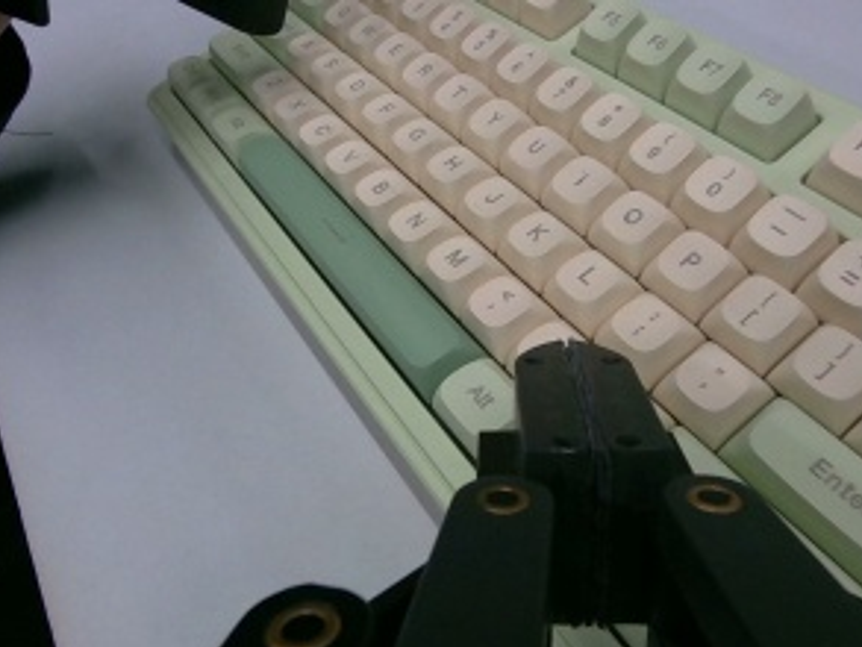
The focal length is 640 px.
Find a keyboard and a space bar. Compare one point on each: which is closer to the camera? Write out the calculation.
Keyboard: at (504, 174), depth ≈ 17.9 cm
Space bar: at (404, 319), depth ≈ 15.6 cm
Depths: 15.6 < 17.9
Closer: space bar
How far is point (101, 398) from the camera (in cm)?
19.8
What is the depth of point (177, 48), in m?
0.31
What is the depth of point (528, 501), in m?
0.07
